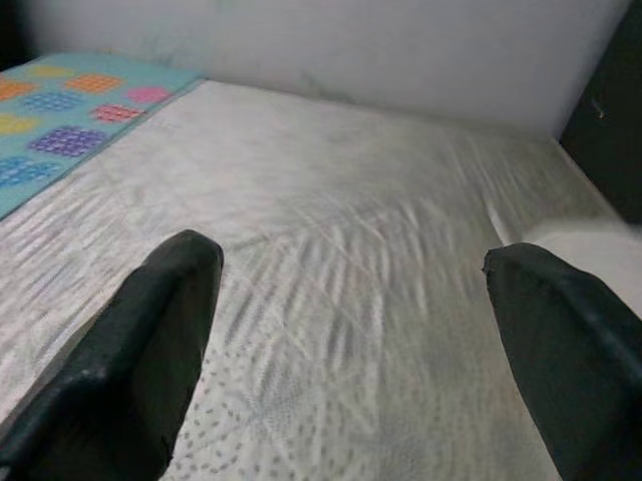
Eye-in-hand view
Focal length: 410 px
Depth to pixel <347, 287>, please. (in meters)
~0.661 m
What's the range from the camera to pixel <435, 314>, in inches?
~25.1 in
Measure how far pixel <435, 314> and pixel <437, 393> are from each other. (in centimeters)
~14.2 cm
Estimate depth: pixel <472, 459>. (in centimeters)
~46.4 cm
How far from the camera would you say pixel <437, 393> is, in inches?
~20.7 in
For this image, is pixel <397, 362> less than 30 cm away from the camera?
no
